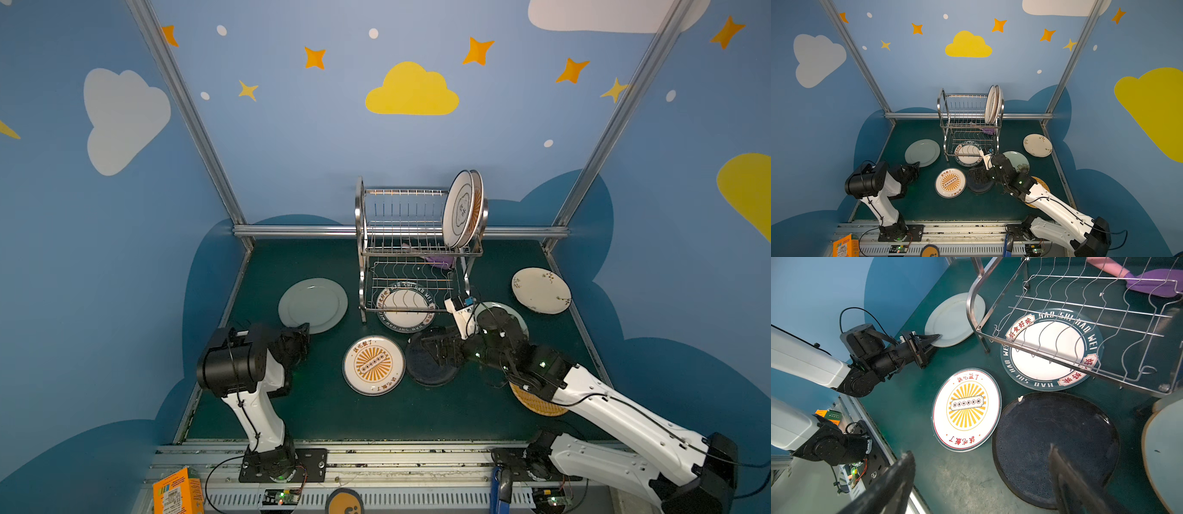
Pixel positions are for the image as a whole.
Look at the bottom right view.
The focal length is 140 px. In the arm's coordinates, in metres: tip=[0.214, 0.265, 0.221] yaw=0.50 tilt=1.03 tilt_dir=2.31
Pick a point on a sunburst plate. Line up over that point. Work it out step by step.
Sunburst plate: pixel (967, 408)
Spot straight below the gripper: (1018, 460)
Gap right in the image ≈ -0.105 m
Gap up in the image ≈ 0.103 m
Image right, in the arm's axes = (cos(yaw), sin(yaw)) = (cos(0.50), sin(0.50)) = (0.878, 0.479)
Image up, in the arm's axes = (-sin(yaw), cos(yaw)) = (-0.479, 0.878)
Move = gap right × image right + gap up × image up = -0.105 × (0.878, 0.479) + 0.103 × (-0.479, 0.878) = (-0.142, 0.040) m
Goal = tip + move = (0.214, 0.265) + (-0.142, 0.040) = (0.072, 0.305) m
Distance to move = √((-0.142)² + 0.040²) = 0.148 m
Lined up before moving (within 0.02 m)? 0.148 ≥ 0.02, so no
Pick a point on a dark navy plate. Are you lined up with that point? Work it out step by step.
Dark navy plate: pixel (1037, 432)
Spot straight below the gripper: (1018, 460)
Gap right in the image ≈ 0.040 m
Gap up in the image ≈ 0.041 m
Image right, in the arm's axes = (cos(yaw), sin(yaw)) = (cos(0.50), sin(0.50)) = (0.878, 0.479)
Image up, in the arm's axes = (-sin(yaw), cos(yaw)) = (-0.479, 0.878)
Move = gap right × image right + gap up × image up = 0.040 × (0.878, 0.479) + 0.041 × (-0.479, 0.878) = (0.015, 0.055) m
Goal = tip + move = (0.214, 0.265) + (0.015, 0.055) = (0.229, 0.320) m
Distance to move = √(0.015² + 0.055²) = 0.057 m
Lined up (within 0.02 m)? 0.057 ≥ 0.02, so no
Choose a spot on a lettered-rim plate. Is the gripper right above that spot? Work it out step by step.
Lettered-rim plate: pixel (1038, 366)
Spot straight below the gripper: (1018, 460)
Gap right in the image ≈ 0.067 m
Gap up in the image ≈ 0.166 m
Image right, in the arm's axes = (cos(yaw), sin(yaw)) = (cos(0.50), sin(0.50)) = (0.878, 0.479)
Image up, in the arm's axes = (-sin(yaw), cos(yaw)) = (-0.479, 0.878)
Move = gap right × image right + gap up × image up = 0.067 × (0.878, 0.479) + 0.166 × (-0.479, 0.878) = (-0.021, 0.178) m
Goal = tip + move = (0.214, 0.265) + (-0.021, 0.178) = (0.193, 0.443) m
Distance to move = √((-0.021)² + 0.178²) = 0.179 m
Lined up (within 0.02 m)? 0.179 ≥ 0.02, so no
